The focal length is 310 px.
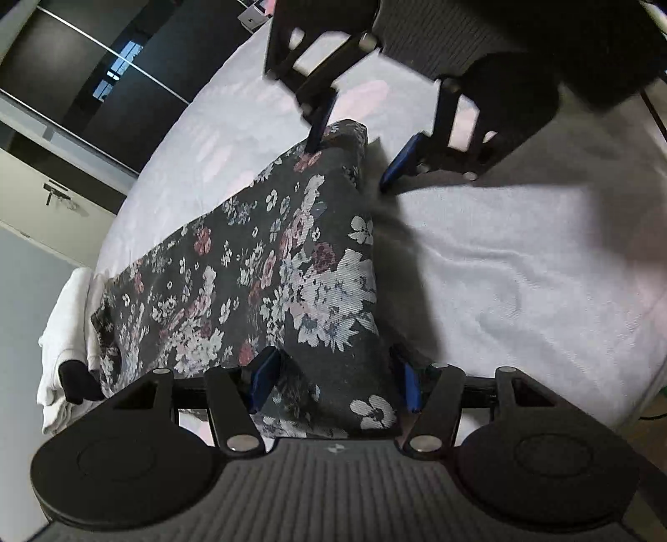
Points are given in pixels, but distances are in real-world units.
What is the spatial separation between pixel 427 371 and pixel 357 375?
27 mm

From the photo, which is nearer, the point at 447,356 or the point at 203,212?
the point at 447,356

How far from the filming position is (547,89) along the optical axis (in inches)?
3.33

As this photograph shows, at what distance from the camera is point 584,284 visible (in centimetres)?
10.9

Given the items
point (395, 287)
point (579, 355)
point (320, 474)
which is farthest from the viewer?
point (395, 287)

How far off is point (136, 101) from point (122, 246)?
64.31 inches

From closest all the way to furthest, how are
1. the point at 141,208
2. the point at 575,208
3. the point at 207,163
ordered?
the point at 575,208
the point at 207,163
the point at 141,208

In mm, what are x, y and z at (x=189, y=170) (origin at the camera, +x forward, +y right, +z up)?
(551, -290, 219)

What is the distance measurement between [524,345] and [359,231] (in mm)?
91

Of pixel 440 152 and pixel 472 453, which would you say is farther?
pixel 440 152

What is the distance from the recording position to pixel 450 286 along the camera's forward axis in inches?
6.02

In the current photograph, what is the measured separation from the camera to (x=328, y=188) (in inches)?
6.20

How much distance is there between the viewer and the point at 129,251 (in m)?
0.66

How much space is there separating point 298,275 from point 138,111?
93.00 inches

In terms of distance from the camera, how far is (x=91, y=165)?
1.57 m

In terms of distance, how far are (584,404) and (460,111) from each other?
200mm

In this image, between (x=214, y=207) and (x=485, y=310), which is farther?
(x=214, y=207)

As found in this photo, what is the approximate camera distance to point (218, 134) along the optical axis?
1.722 feet

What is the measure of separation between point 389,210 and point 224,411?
16.1cm

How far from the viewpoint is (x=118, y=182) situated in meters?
1.76

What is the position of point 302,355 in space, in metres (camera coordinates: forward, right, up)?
(0.131, -0.014, -0.032)

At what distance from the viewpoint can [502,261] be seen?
0.14 metres

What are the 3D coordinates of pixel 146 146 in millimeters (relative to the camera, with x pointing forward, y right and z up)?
(1846, -1381, 986)
